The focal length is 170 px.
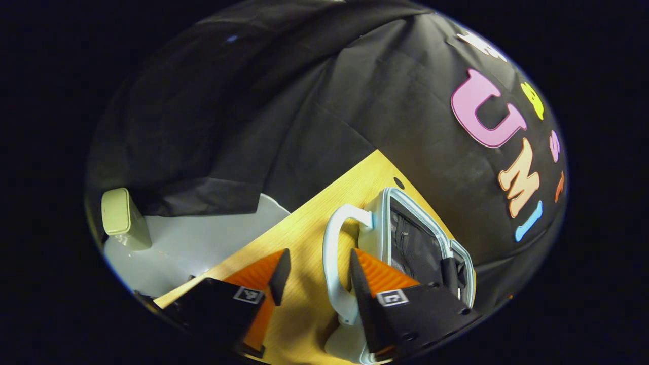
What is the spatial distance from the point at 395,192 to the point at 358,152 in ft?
1.411

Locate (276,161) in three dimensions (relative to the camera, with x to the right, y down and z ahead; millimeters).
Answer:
(-242, -143, 783)

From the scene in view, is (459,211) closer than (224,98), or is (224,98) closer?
(224,98)

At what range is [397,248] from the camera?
0.202 meters

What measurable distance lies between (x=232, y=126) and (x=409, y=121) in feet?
2.019

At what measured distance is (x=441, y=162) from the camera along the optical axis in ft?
1.616

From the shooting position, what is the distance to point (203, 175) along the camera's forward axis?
489mm

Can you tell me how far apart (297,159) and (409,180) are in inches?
20.17

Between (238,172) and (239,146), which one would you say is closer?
(239,146)

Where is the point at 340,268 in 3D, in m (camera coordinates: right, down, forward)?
(0.019, 0.110, 0.169)

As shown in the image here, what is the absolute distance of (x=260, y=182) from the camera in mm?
772

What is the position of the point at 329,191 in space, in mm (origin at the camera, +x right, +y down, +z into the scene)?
(8, 9, 265)

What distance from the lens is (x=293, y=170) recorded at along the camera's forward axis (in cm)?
78.9

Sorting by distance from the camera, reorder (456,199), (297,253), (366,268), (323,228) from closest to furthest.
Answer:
(366,268) < (297,253) < (323,228) < (456,199)

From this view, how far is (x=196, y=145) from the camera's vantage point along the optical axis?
0.360 meters

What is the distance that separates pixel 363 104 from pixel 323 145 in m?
0.260

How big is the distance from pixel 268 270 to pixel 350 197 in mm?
217

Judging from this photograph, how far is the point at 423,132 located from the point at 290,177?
25.81 inches

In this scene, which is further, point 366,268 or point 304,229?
point 304,229

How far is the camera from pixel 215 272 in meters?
0.096

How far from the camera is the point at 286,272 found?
0.112 meters

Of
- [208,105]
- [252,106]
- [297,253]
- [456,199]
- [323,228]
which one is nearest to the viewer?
[297,253]

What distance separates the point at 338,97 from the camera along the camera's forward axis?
0.547 metres
